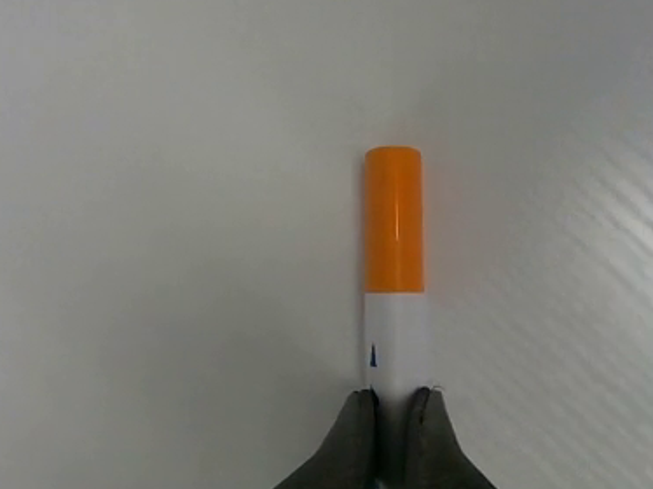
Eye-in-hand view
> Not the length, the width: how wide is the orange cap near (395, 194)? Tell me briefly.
The width across the orange cap near (395, 194) works out to 0.5 inches.
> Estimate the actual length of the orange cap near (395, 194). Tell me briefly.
The real-world length of the orange cap near (395, 194) comes to approximately 1.2 inches.
